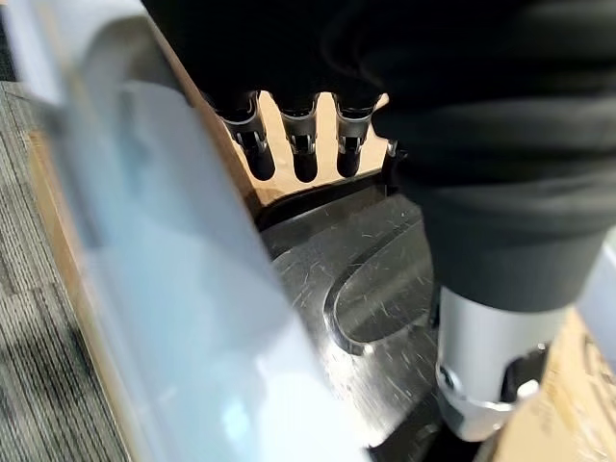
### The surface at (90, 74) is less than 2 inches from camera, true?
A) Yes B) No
B

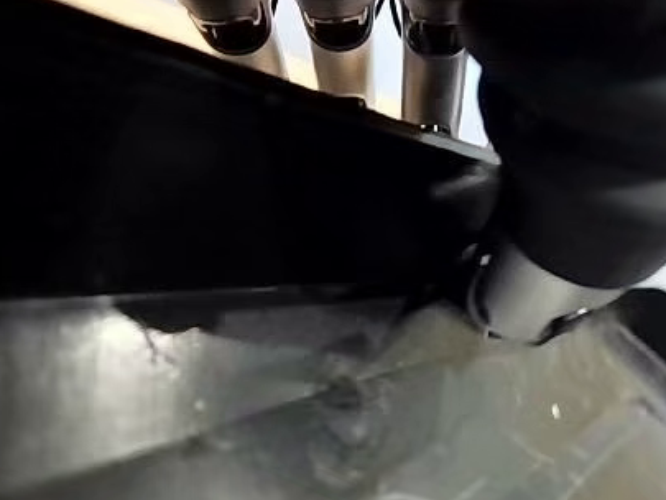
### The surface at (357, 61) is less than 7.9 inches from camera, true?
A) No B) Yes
B

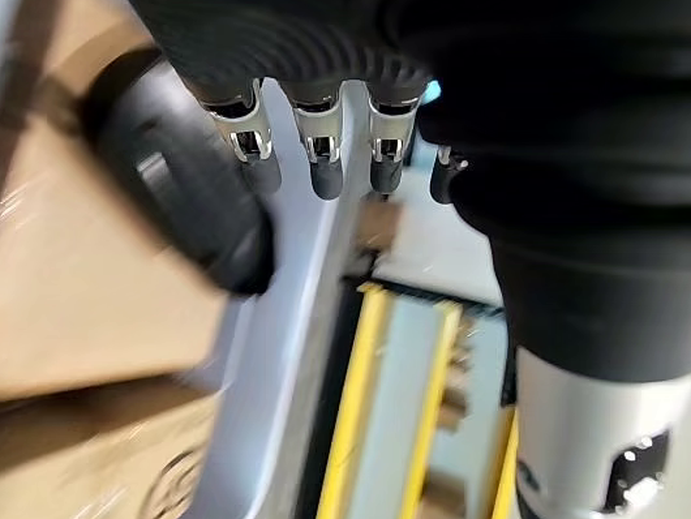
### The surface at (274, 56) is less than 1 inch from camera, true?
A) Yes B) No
B

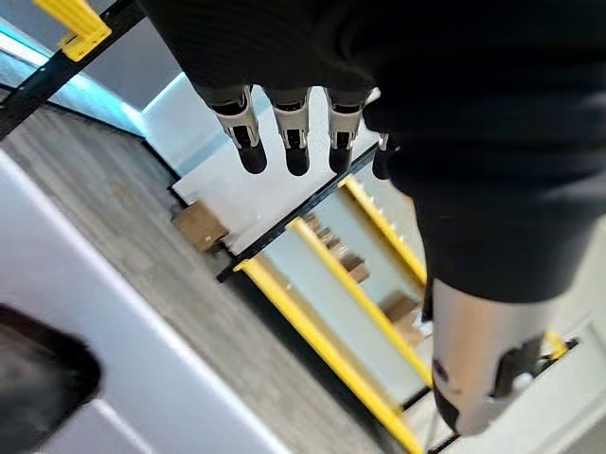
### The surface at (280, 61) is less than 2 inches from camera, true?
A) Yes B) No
B

